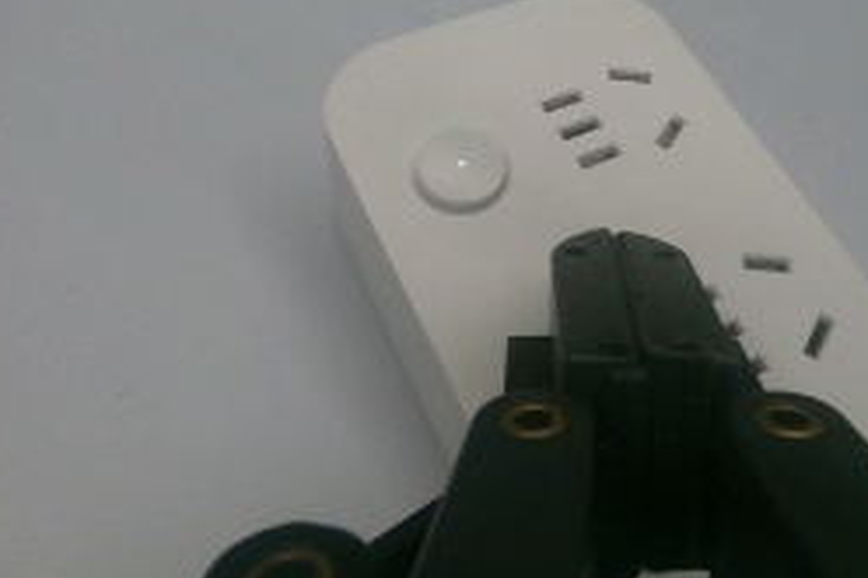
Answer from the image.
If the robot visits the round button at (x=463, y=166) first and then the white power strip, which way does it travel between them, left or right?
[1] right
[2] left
1
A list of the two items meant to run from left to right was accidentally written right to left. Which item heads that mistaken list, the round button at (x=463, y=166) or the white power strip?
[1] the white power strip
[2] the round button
1
